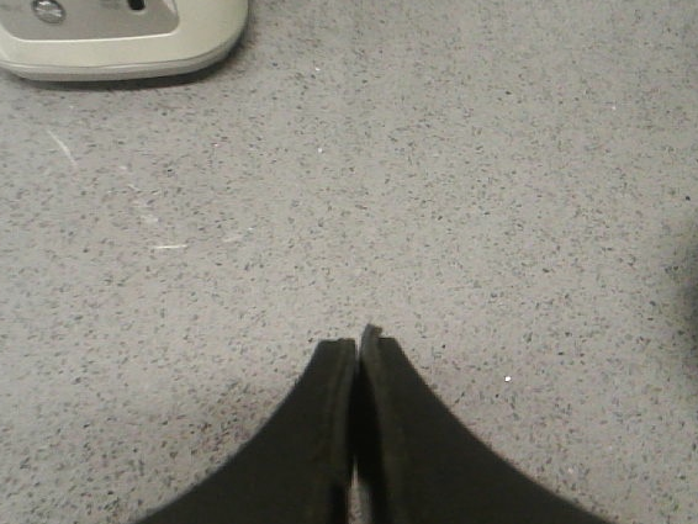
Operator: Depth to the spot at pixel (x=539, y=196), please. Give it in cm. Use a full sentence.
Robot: The spot at pixel (x=539, y=196) sits 32.6 centimeters from the camera.
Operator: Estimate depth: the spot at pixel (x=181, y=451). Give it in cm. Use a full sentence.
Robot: The spot at pixel (x=181, y=451) is at a depth of 25.8 centimeters.
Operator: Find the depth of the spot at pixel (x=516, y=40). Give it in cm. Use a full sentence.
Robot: In this image, the depth of the spot at pixel (x=516, y=40) is roughly 38.0 centimeters.
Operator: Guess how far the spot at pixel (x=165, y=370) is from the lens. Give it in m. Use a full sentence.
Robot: The spot at pixel (x=165, y=370) lies at roughly 0.274 meters from the camera.
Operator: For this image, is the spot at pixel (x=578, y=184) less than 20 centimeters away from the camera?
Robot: no
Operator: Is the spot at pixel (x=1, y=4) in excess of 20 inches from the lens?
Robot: no
